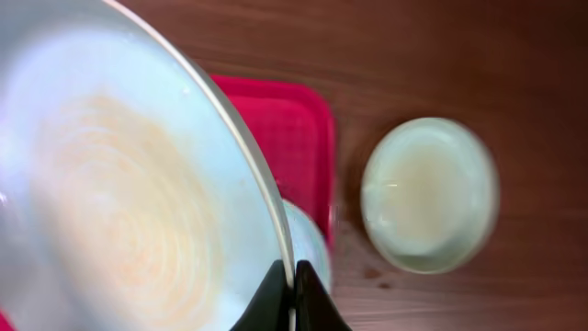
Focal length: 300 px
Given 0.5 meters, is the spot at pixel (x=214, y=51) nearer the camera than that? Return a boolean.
True
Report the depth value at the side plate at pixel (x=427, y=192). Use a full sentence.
Measured from the camera, the side plate at pixel (x=427, y=192) is 0.375 meters away.
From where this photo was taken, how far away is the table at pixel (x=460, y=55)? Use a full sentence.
From the lens, the table at pixel (x=460, y=55) is about 0.397 meters away.
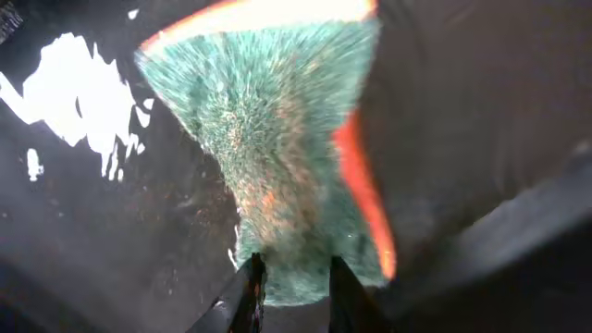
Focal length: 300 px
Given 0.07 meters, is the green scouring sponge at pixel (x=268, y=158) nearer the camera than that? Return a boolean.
False
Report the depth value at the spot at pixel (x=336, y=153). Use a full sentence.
Measured from the camera, the spot at pixel (x=336, y=153) is 0.102 meters away.
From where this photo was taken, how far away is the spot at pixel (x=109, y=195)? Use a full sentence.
From the lens, the spot at pixel (x=109, y=195) is about 0.105 meters away.
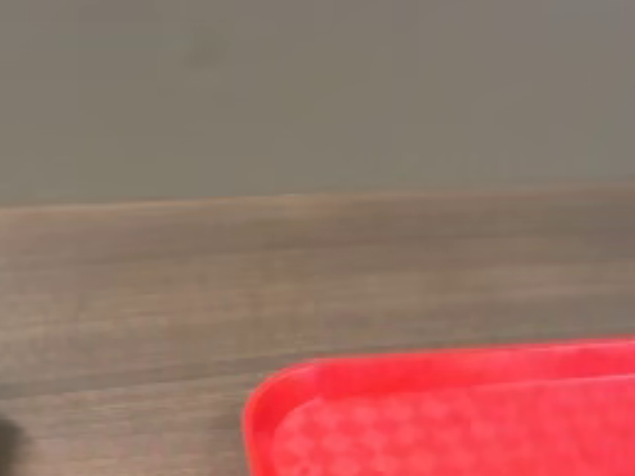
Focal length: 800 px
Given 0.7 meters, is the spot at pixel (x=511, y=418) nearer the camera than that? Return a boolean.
True
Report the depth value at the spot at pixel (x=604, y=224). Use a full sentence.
Measured from the camera, the spot at pixel (x=604, y=224) is 0.584 meters away.
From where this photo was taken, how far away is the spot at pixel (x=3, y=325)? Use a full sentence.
From the lens, the spot at pixel (x=3, y=325) is about 0.441 meters away.
